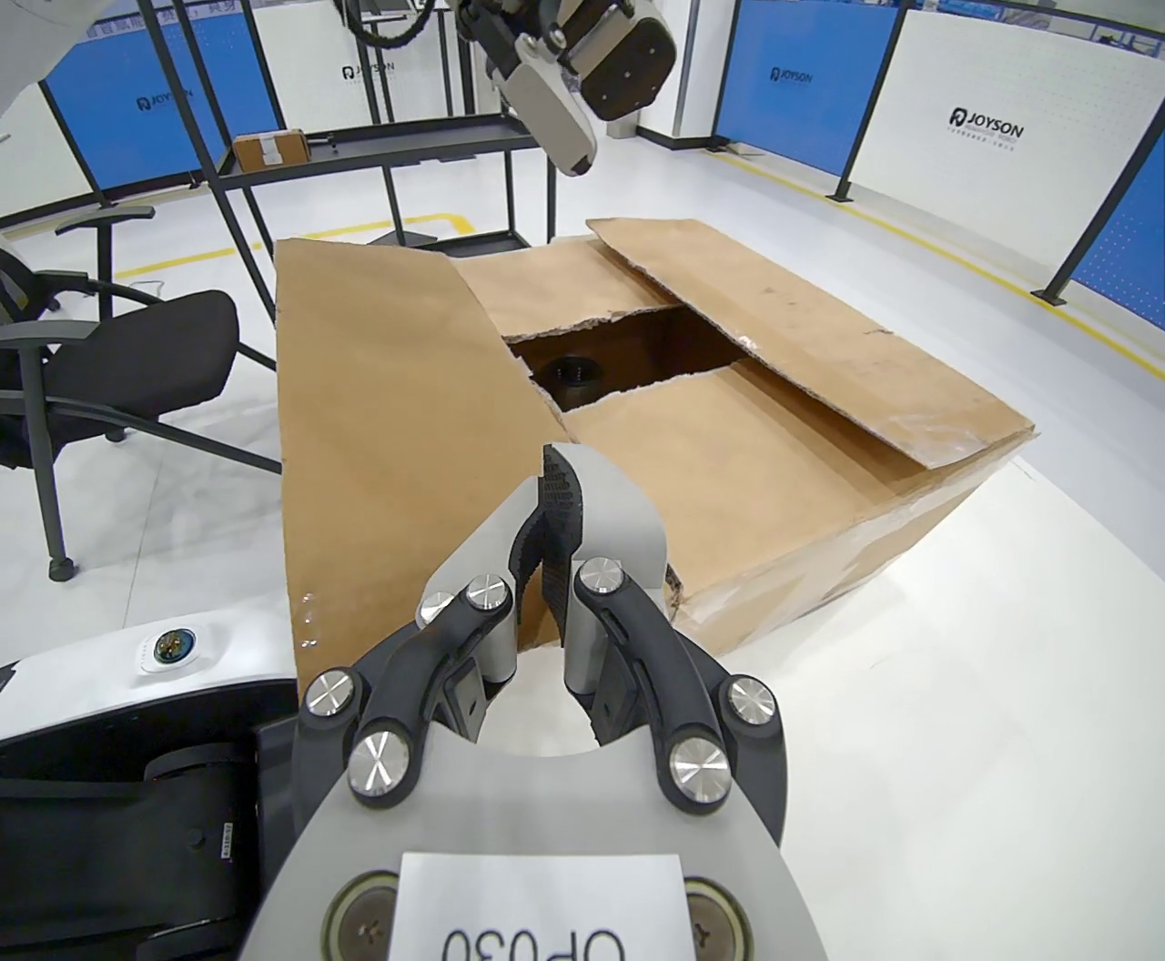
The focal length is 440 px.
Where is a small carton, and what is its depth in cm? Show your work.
Location: (267, 146)
Edges: (234, 156), (307, 145)
Size in pixels = √((307 - 234)² + (156 - 145)²) = 74 px
Real size ≈ 15.3 cm
Depth = focal length × real size / size in pixels = 440 × 15.3 / 74 = 91.0 cm
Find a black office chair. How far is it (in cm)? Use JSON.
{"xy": [117, 353], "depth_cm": 92.1}
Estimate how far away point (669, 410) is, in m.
0.227
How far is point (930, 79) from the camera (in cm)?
198.4
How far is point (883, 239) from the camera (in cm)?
229.5
